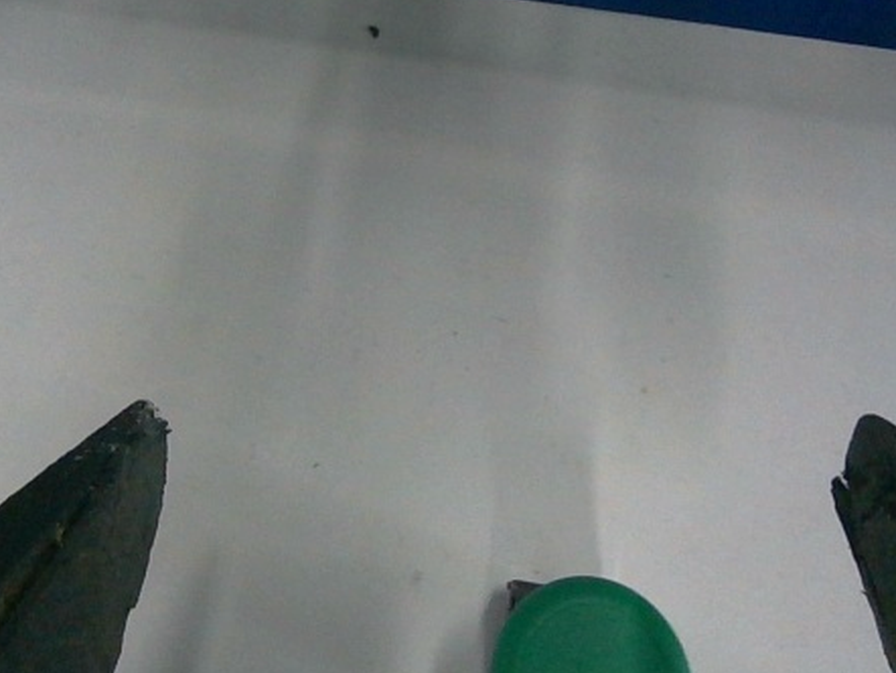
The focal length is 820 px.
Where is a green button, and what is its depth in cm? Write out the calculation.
Pixel: (594, 651)
Edges: (495, 646), (682, 646)
Size in pixels = 682 - 495 = 187 px
Actual size: about 3.6 cm
Distance = focal length * actual size / size in pixels = 820 * 3.6 / 187 = 15.8 cm
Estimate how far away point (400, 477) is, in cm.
24.1
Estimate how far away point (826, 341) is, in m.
0.264
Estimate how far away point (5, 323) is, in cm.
26.5
